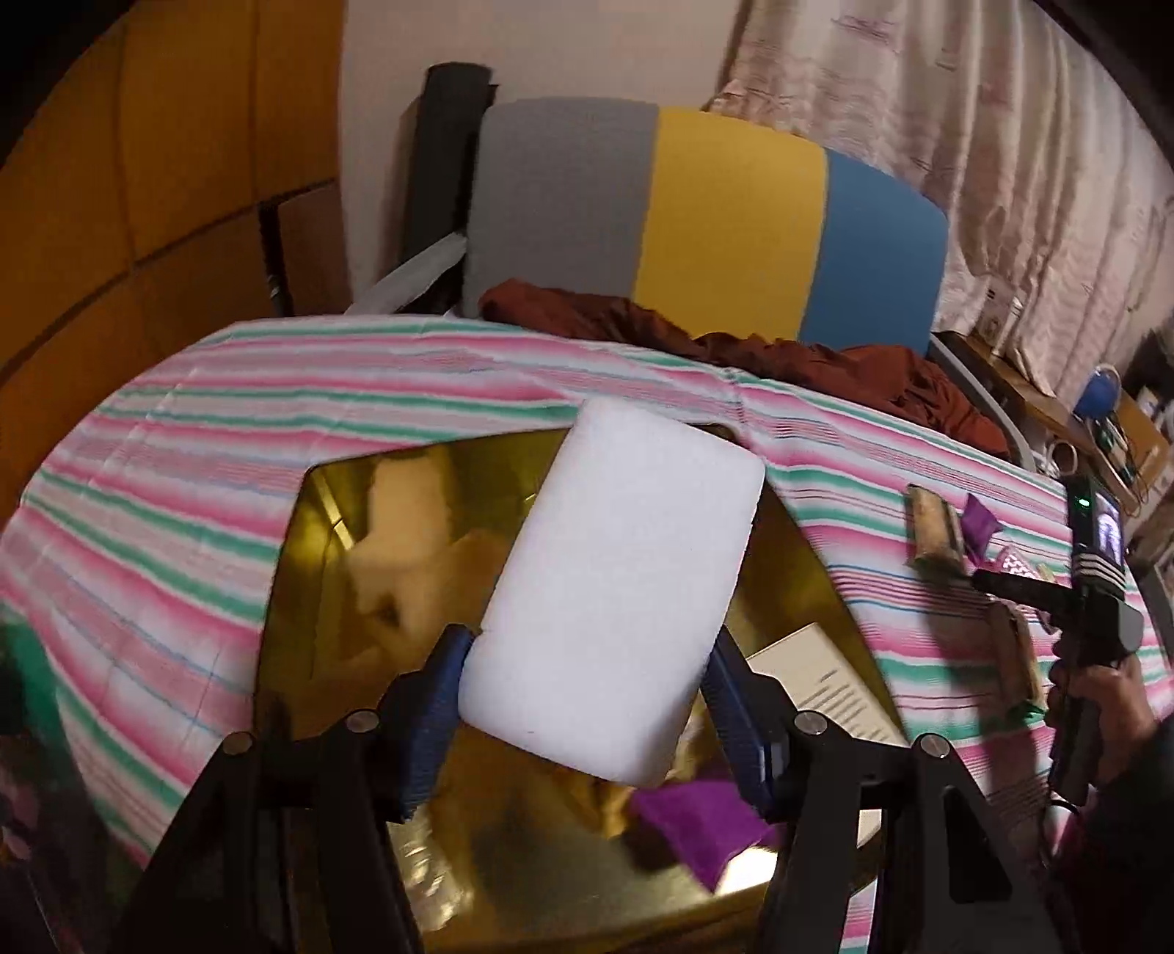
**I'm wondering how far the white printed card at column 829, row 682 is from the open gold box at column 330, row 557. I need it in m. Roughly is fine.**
The distance separating the open gold box at column 330, row 557 and the white printed card at column 829, row 682 is roughly 0.29 m.

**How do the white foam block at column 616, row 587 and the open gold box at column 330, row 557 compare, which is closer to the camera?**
Checking the white foam block at column 616, row 587 against the open gold box at column 330, row 557, the one with less depth is the white foam block.

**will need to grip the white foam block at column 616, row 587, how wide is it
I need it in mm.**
Measured across, the white foam block at column 616, row 587 comes to 55 mm.

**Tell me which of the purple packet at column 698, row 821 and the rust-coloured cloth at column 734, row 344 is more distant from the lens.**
From the camera's viewpoint, the farther of the purple packet at column 698, row 821 and the rust-coloured cloth at column 734, row 344 is the rust-coloured cloth.

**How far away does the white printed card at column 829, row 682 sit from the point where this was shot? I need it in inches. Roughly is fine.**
Measured from the camera, the white printed card at column 829, row 682 is 7 in away.

